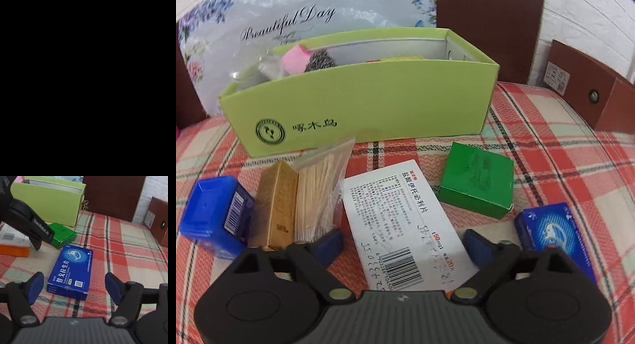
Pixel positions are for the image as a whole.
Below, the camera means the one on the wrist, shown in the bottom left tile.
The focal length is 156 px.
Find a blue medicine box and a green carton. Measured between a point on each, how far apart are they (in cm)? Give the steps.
Blue medicine box: at (71, 270), depth ≈ 22.8 cm
Green carton: at (62, 235), depth ≈ 31.7 cm
Gap across the image ≈ 5.6 cm
Depth gap = 31.7 − 22.8 = 8.9 cm
Distance = √(gap across the image² + depth gap²) = √(5.6² + 8.9²) = 10.5 cm
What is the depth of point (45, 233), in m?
0.222
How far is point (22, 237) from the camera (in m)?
0.274
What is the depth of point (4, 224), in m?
0.307
